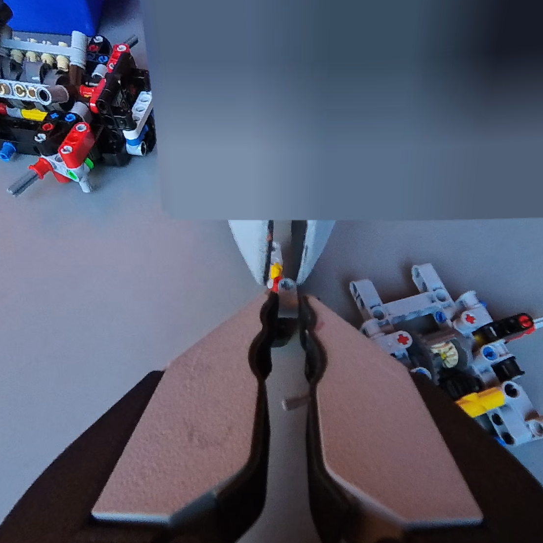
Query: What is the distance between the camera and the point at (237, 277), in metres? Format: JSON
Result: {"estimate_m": 0.195}
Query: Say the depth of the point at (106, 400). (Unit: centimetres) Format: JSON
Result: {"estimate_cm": 15.8}
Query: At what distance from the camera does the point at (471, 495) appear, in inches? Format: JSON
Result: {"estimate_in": 2.4}
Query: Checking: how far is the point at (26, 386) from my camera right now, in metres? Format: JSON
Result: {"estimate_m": 0.160}
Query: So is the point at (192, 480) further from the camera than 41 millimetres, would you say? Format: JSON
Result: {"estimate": true}
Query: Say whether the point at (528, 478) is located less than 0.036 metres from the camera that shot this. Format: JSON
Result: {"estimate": false}
